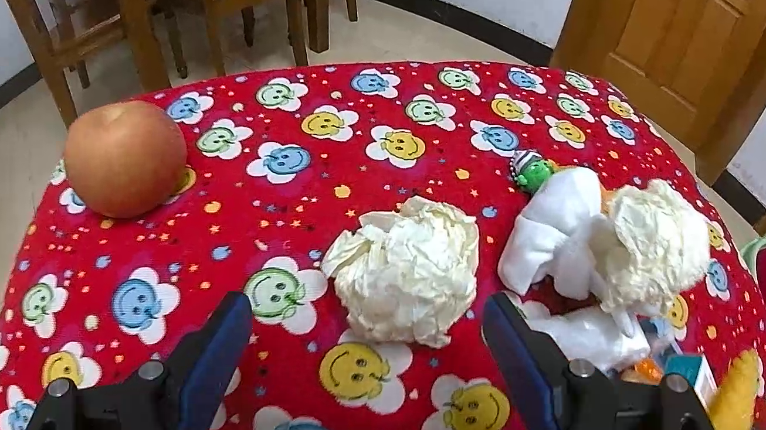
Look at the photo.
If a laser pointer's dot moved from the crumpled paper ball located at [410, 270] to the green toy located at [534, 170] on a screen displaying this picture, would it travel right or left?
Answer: Right.
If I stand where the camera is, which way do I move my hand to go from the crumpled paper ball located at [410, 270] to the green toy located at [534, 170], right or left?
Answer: Right.
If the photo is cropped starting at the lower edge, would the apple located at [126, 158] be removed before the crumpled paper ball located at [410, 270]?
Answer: No.
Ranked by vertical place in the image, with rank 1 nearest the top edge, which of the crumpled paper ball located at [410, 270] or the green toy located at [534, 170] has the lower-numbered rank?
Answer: The green toy.
